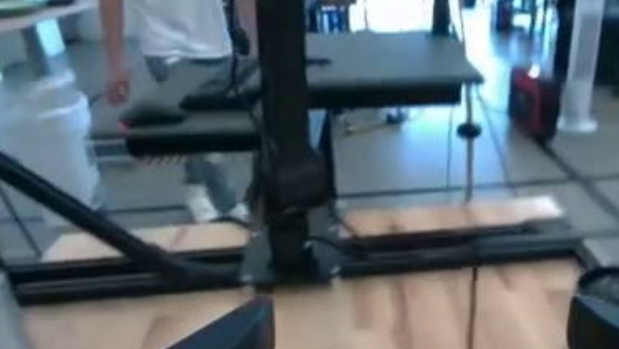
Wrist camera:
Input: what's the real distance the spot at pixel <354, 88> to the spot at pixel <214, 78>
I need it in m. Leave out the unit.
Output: 0.46
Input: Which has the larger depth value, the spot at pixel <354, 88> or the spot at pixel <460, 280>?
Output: spot at pixel <354, 88>
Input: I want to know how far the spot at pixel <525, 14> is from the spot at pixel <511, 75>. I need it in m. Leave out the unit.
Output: 1.78
